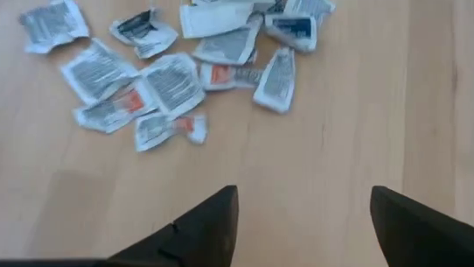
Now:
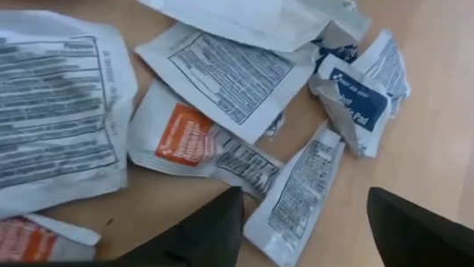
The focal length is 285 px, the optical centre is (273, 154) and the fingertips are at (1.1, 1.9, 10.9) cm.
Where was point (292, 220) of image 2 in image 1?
[277, 92]
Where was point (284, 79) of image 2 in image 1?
[248, 36]
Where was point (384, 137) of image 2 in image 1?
[319, 36]
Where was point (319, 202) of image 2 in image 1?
[290, 80]
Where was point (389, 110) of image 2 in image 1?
[312, 23]
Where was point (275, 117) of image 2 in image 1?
[250, 52]
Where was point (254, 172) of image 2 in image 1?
[252, 78]
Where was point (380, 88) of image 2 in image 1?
[303, 15]
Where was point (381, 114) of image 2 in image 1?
[311, 27]
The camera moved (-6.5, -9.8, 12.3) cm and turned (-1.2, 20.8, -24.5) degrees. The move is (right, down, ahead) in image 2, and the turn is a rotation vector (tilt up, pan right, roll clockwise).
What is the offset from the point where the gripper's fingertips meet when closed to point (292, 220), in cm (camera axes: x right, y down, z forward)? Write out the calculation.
Same point in image 1: (277, 92)
Lens distortion: small
With the camera's turn undone = (277, 92) rotated by (1.2, -20.8, 24.5) degrees = (201, 68)
Disparity in y = 68 - 220 = -152 px
Pixels from centre = 68 - 154 = -86 px
Depth = (focal length * move down - pixels from centre * move ahead) / disparity = (285 * (-9.8) - (-86) * 12.3) / (-152) = (-2793 - (-1057.8)) / (-152) = -1735.2 / (-152) = 11.4 cm
Right of the camera = (x - centre x) * depth / focal length = (292 - 273) * 11.4 / 285 = 0.8 cm
Down from the camera = (y - centre y) * depth / focal length = (220 - 154) * 11.4 / 285 = 2.6 cm
From the fingertips = (right, down, depth) - fingertips = (0.8, 2.6, 11.4) - (1.1, 1.9, 10.9) = (-0.3, 0.7, 0.5) cm
Between the fingers? yes
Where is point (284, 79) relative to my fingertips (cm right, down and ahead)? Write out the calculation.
Same point in image 1: (248, 36)
Lens distortion: small
With the camera's turn undone = (248, 36) rotated by (1.2, -20.8, 24.5) degrees = (198, -2)
Disparity in x = 198 - 284 = -86 px
Pixels from centre = 198 - 273 = -75 px
Depth = (focal length * move right - pixels from centre * move ahead) / disparity = (285 * (-6.5) - (-75) * 12.3) / (-86) = (-1852.5 - (-922.5)) / (-86) = -930 / (-86) = 10.8 cm
Right of the camera = (x - centre x) * depth / focal length = (284 - 273) * 10.8 / 285 = 0.4 cm
Down from the camera = (y - centre y) * depth / focal length = (79 - 154) * 10.8 / 285 = -2.8 cm
From the fingertips = (right, down, depth) - fingertips = (0.4, -2.8, 10.8) - (1.1, 1.9, 10.9) = (-0.7, -4.7, -0.1) cm
Between the fingers? no
